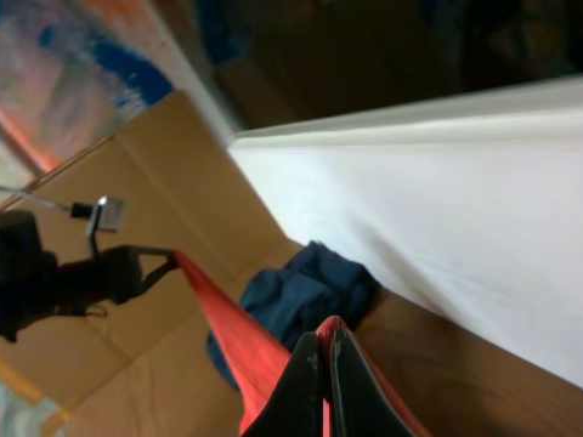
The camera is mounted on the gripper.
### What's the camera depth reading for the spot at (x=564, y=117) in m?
approx. 0.265 m

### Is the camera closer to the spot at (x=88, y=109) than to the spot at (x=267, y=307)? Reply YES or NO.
NO

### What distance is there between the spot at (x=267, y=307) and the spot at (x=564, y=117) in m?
approx. 0.704 m

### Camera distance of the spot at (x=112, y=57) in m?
approx. 1.080 m

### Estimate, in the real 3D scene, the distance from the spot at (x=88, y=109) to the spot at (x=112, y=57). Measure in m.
approx. 0.153 m

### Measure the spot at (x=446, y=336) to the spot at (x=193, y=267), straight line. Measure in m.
approx. 0.420 m

